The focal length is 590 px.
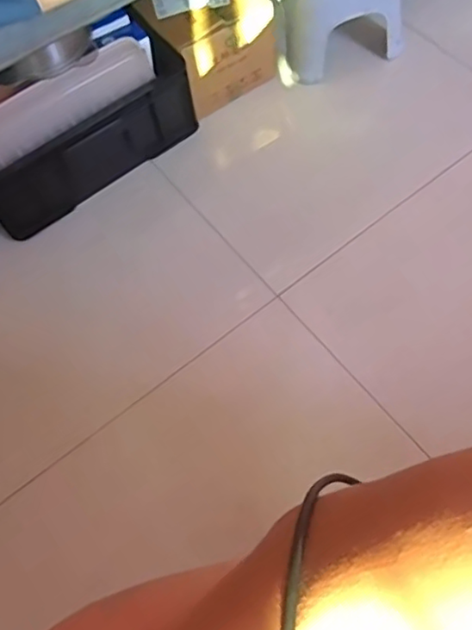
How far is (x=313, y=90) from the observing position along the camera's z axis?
47.92 inches

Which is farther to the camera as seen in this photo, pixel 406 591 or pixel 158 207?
pixel 158 207

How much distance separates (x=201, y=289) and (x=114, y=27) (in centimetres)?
45.0

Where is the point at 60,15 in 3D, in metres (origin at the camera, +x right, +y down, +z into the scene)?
(-0.189, -0.324, 0.637)

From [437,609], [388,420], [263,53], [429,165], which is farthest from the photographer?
[429,165]

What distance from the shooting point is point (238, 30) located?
1.013m

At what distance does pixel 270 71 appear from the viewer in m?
1.158

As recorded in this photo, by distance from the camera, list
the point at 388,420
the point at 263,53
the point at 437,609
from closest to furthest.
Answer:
the point at 437,609, the point at 388,420, the point at 263,53

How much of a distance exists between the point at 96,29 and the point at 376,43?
1.776ft

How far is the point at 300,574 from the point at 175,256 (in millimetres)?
815

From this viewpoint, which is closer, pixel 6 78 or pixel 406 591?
pixel 406 591

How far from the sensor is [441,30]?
1519mm

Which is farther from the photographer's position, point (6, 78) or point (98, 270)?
point (98, 270)

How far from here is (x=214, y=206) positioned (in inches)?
41.01

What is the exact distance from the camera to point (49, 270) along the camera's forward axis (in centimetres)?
102.4

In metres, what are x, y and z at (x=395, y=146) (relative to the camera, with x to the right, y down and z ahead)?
(0.343, -0.361, 1.245)

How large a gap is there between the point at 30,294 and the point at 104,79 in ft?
1.204

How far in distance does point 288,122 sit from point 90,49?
47.9 centimetres

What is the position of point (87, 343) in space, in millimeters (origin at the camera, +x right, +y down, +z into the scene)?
(-238, 45, 972)

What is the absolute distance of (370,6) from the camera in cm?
104.1

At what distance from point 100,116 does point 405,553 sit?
0.894 metres

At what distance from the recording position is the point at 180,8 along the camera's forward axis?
102.2 centimetres

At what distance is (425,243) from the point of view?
1041 millimetres
